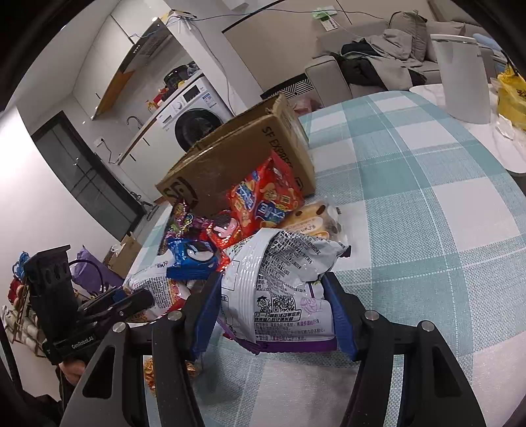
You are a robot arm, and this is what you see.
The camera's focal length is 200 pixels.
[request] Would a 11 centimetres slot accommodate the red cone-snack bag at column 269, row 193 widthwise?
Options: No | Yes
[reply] Yes
